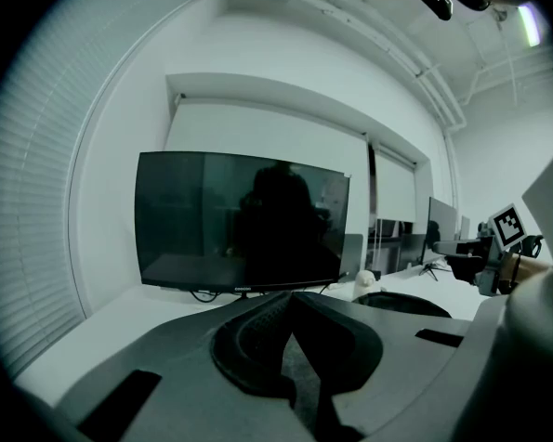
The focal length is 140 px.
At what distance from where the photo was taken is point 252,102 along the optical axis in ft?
2.191

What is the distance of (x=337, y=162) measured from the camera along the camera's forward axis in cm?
78.8

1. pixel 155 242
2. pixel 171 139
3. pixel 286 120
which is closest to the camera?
pixel 155 242

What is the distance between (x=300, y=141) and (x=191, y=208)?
2.241 ft

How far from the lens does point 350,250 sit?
0.582m

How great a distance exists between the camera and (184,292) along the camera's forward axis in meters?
0.464

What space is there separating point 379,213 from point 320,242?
87.6cm

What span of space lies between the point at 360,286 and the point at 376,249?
0.870 meters

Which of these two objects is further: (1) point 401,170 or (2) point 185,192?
(1) point 401,170

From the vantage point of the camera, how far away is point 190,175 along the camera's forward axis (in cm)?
30.9

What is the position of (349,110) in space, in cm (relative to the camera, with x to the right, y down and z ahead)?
(44.2, -68.9, 67.4)

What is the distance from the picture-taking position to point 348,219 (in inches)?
31.86

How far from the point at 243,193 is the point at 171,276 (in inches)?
11.77

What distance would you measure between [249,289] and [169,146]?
77.5 centimetres

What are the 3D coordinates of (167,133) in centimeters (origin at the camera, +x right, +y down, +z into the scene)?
(-57.9, -46.2, 57.7)

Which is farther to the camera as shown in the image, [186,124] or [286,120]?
[286,120]

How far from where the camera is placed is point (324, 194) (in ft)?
1.257

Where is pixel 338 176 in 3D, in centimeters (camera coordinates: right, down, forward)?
(18.6, -13.4, 38.9)

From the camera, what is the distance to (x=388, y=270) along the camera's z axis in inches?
45.19

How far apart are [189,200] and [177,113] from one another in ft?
2.255

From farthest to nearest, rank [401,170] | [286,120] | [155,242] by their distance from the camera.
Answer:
[401,170]
[286,120]
[155,242]

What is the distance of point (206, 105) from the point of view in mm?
615
